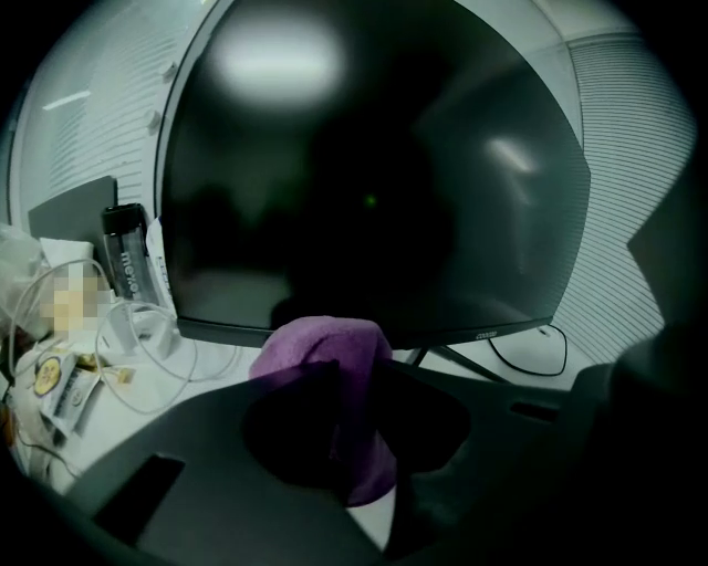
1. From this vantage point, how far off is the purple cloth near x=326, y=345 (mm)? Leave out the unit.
90
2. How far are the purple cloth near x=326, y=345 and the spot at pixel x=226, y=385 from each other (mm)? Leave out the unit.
189
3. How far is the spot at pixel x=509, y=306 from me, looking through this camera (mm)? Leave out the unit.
166
